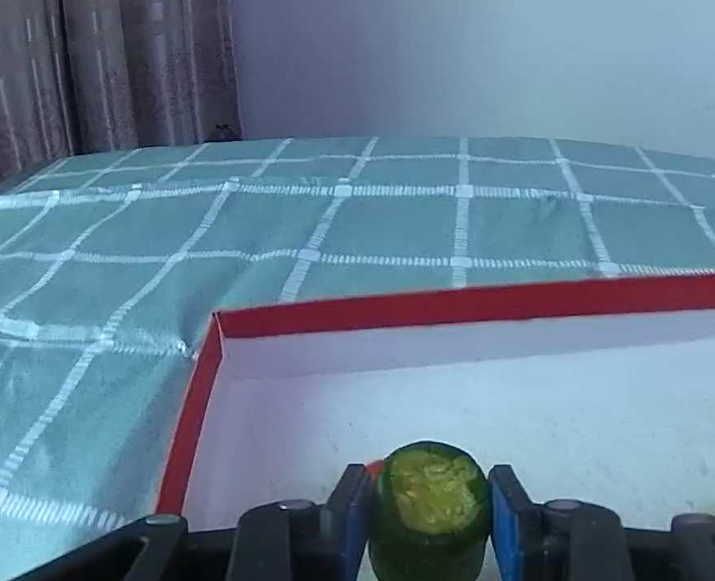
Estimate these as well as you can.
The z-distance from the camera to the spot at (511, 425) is 22.6 cm.
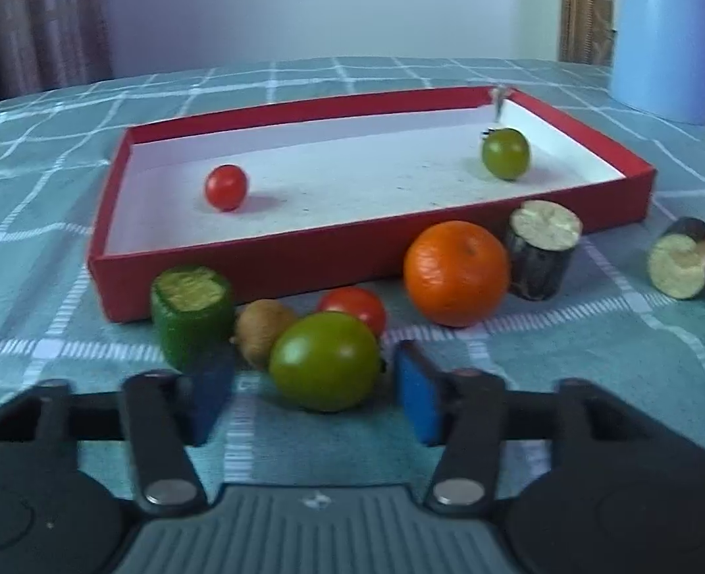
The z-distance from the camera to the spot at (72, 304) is 21.1 cm.
